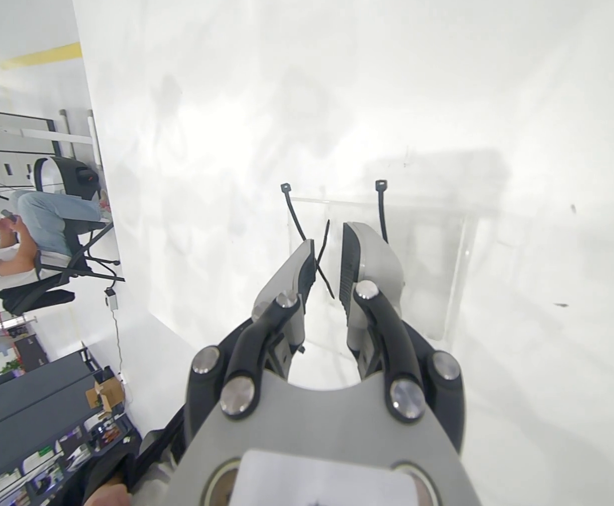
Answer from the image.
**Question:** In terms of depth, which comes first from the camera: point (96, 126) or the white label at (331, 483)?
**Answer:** white label at (331, 483)

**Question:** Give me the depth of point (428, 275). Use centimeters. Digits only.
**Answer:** 13.1

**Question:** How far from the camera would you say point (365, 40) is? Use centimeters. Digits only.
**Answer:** 11.7

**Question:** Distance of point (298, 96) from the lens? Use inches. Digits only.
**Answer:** 5.9

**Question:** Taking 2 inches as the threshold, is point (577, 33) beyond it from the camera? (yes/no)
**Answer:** yes

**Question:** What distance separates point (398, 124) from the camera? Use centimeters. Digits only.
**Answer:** 11.8

